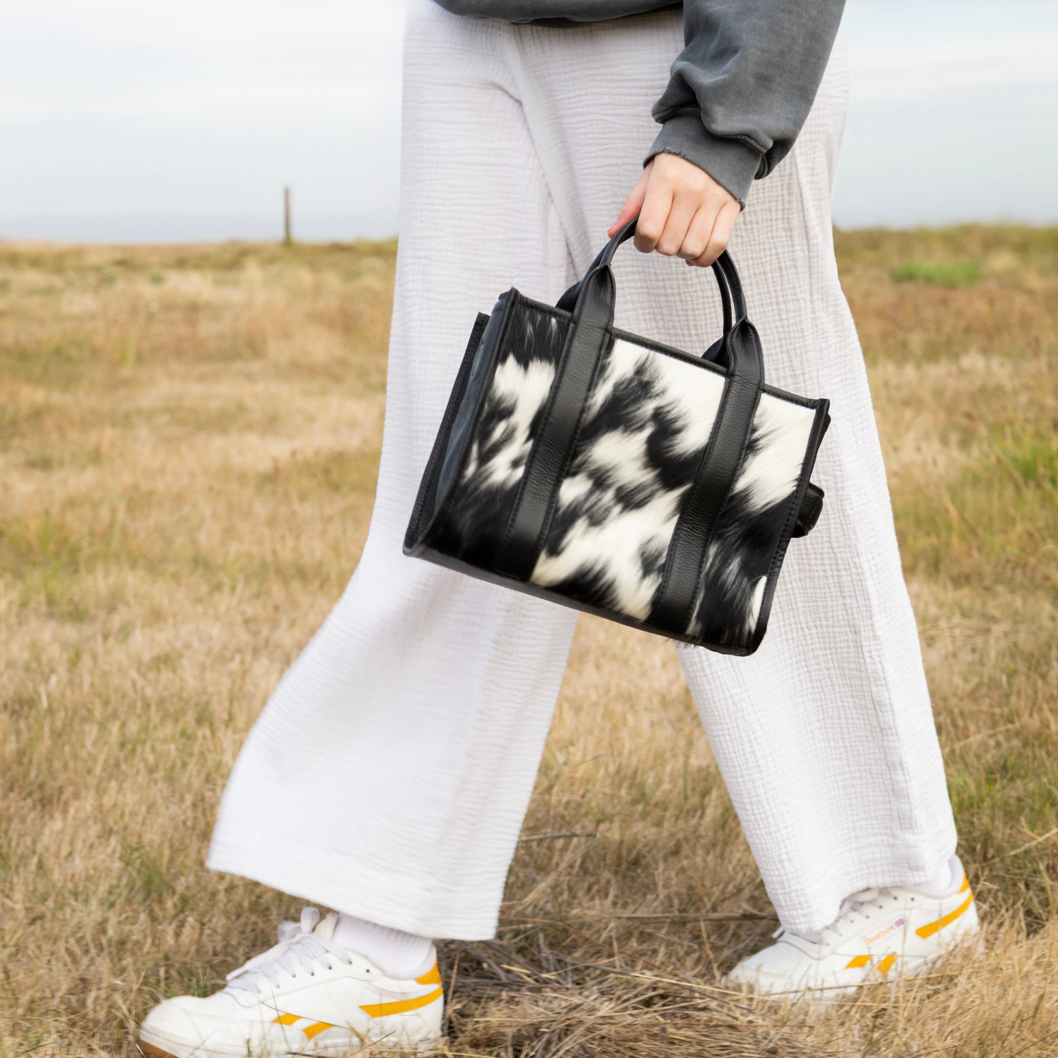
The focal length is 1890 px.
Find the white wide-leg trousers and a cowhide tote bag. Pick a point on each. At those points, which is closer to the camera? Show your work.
White wide-leg trousers: at (489, 657), depth ≈ 174.1 cm
Cowhide tote bag: at (622, 468), depth ≈ 154.9 cm
Compare the depths: 154.9 < 174.1
Answer: cowhide tote bag
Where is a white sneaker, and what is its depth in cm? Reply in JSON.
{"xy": [863, 941], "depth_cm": 182.5}
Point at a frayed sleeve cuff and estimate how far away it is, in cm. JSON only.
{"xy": [709, 153], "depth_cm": 152.8}
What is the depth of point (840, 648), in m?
1.777
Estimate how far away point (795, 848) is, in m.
1.777
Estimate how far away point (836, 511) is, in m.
1.752
